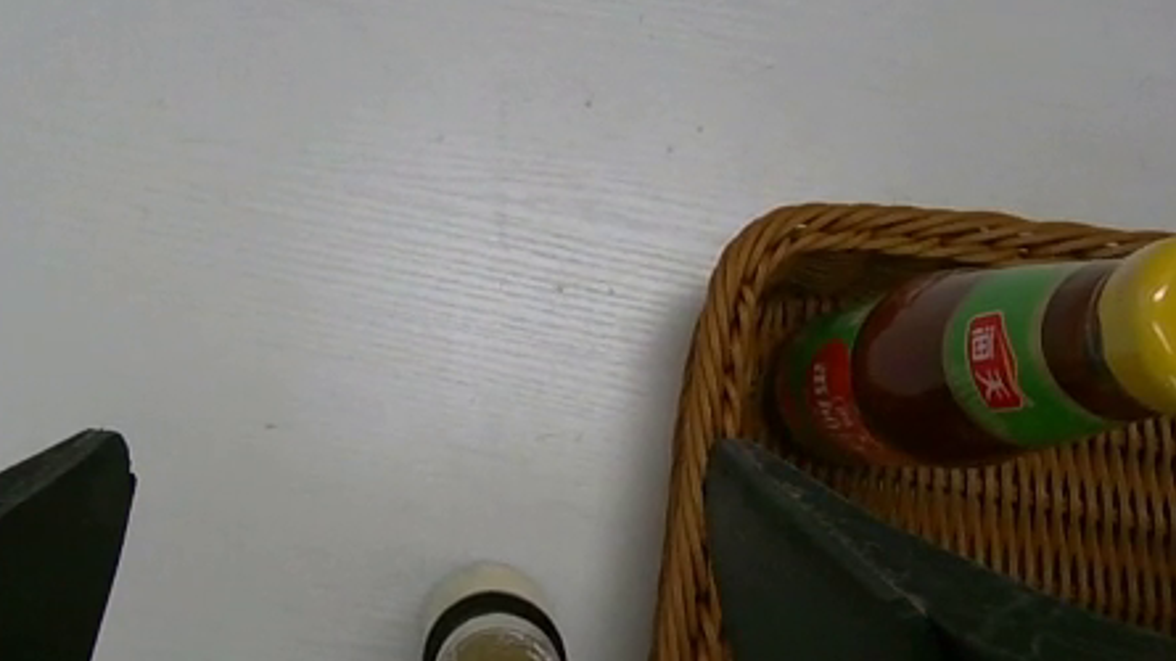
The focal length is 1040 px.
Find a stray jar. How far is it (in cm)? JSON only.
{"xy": [963, 366], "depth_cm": 23.5}
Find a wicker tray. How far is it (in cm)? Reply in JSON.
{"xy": [1087, 519], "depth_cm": 35.8}
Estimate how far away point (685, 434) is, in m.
0.316
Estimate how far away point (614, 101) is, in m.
0.395
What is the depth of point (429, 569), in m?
0.367
